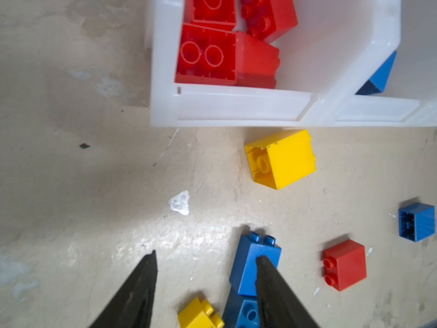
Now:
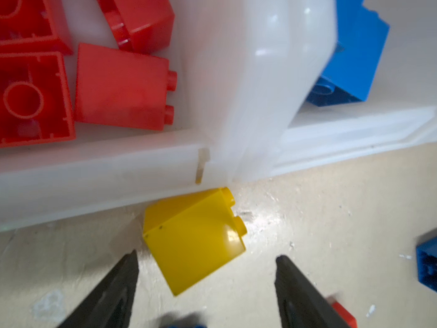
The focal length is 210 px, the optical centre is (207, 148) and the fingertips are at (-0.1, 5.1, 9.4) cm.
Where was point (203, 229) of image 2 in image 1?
[297, 151]
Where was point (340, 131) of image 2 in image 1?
[373, 103]
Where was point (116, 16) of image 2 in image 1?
[270, 18]
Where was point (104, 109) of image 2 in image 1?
[246, 71]
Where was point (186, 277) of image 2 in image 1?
[284, 179]
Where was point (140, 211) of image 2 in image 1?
[240, 146]
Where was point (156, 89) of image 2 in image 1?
[271, 66]
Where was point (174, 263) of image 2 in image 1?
[281, 168]
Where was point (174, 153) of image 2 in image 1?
[298, 95]
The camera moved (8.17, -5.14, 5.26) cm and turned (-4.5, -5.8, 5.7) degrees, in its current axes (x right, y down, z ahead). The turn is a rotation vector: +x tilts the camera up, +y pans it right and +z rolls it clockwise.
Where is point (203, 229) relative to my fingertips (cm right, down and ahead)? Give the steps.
In image 1: (297, 151)
Lens distortion: small
Without the rotation = (297, 151) rotated by (4.5, 5.8, -5.7) degrees = (323, 124)
Shift in x = 323 - 203 = 120 px
Pixels from centre = 323 - 207 = 116 px
Depth = (focal length * move right - pixels from centre * move ahead) / shift = (210 * 8.17 - 116 * 5.26) / 120 = (1715.7 - 610.16) / 120 = 1105.54 / 120 = 9.2 cm
Right of the camera: about -0.2 cm
Down from the camera: about 3.3 cm
From the fingertips = (right, down, depth) - fingertips = (-0.2, 3.3, 9.2) - (-0.1, 5.1, 9.4) = (-0.1, -1.8, -0.2) cm
Between the fingers? maybe
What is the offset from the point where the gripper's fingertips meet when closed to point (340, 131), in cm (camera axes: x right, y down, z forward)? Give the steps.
In image 1: (373, 103)
Lens distortion: small
Without the rotation = (373, 103) rotated by (4.5, 5.8, -5.7) degrees = (409, 61)
Shift in y = 61 - 131 = -70 px
Pixels from centre = 61 - 148 = -87 px
Depth = (focal length * move down - pixels from centre * move ahead) / shift = (210 * (-5.14) - (-87) * 5.26) / (-70) = (-1079.4 - (-457.62)) / (-70) = -621.78 / (-70) = 8.9 cm
Right of the camera = (x - centre x) * depth / focal length = (340 - 207) * 8.9 / 210 = 5.6 cm
Down from the camera = (y - centre y) * depth / focal length = (131 - 148) * 8.9 / 210 = -0.7 cm
From the fingertips = (right, down, depth) - fingertips = (5.6, -0.7, 8.9) - (-0.1, 5.1, 9.4) = (5.7, -5.8, -0.5) cm
Between the fingers? no
